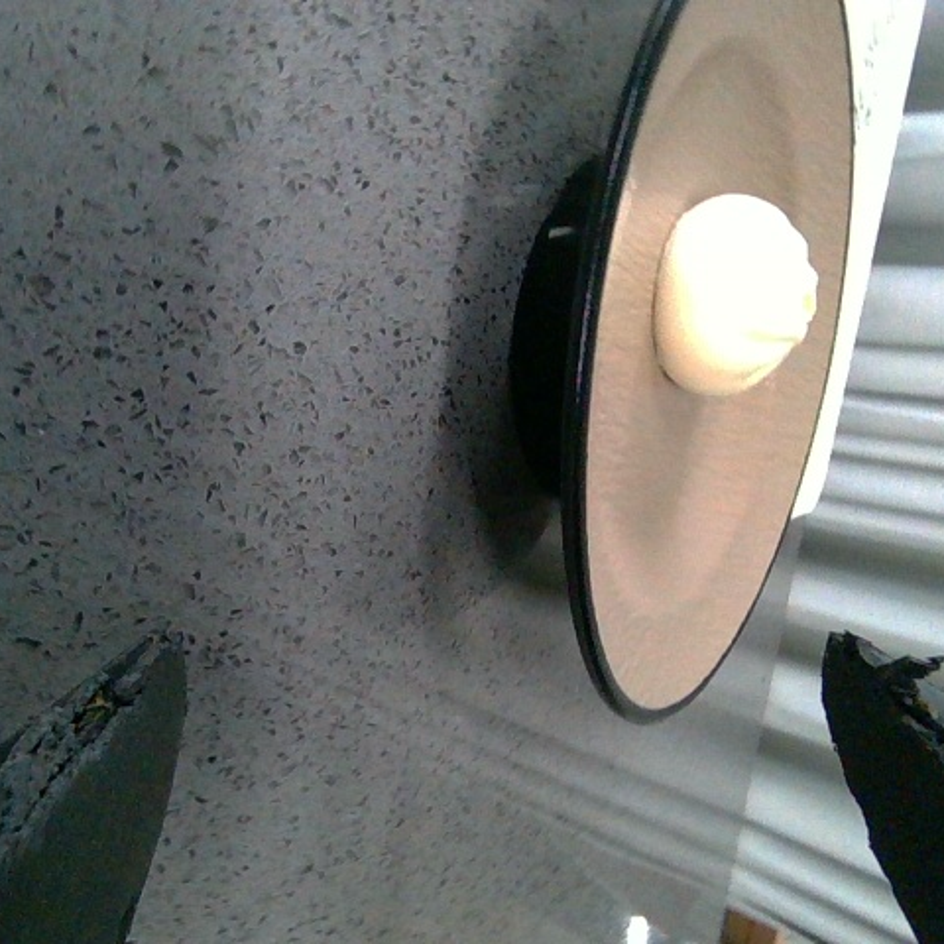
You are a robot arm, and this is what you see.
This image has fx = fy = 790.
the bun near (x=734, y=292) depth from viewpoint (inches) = 8.4
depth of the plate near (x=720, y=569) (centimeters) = 28.8
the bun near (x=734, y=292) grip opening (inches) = 1.8
